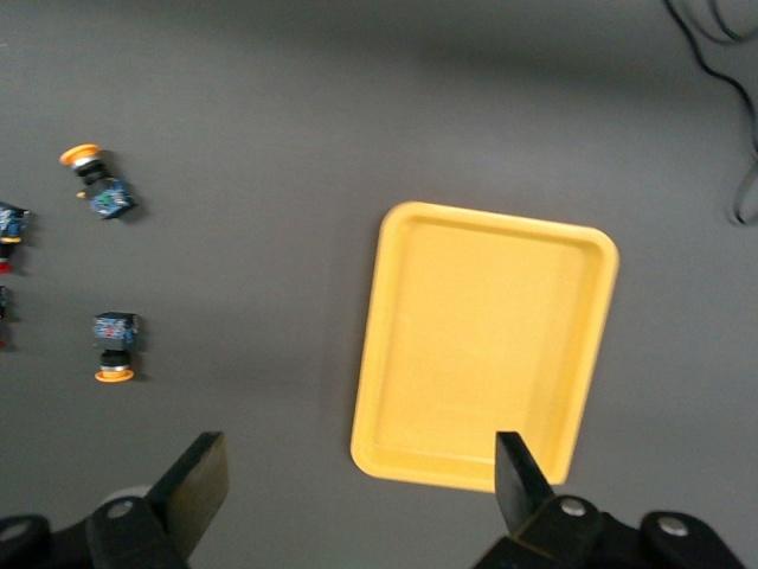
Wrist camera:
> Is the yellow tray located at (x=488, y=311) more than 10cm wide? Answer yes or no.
yes
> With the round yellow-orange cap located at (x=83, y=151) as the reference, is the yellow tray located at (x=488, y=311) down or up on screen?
down
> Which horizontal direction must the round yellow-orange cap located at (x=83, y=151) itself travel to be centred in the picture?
right
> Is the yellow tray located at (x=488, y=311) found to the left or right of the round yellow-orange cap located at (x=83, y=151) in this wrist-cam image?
right
